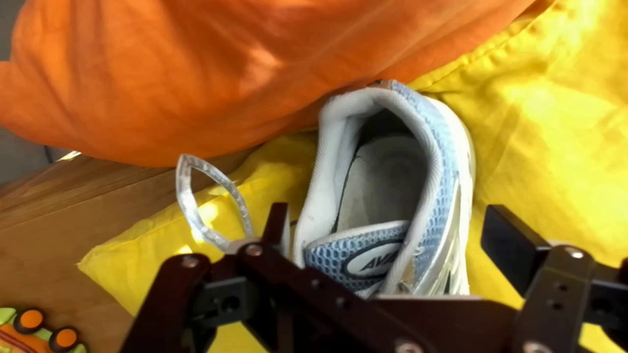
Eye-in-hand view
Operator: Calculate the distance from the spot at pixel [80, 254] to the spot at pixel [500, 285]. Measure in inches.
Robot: 15.4 inches
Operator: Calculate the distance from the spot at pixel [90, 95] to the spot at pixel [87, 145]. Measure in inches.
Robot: 1.7 inches
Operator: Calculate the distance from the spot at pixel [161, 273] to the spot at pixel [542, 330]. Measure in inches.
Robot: 3.7 inches
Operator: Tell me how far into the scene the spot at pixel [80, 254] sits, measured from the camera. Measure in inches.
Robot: 14.8 inches
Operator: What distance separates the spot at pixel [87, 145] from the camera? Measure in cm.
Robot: 21.1 centimetres
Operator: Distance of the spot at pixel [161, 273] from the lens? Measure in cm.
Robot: 10.3 centimetres
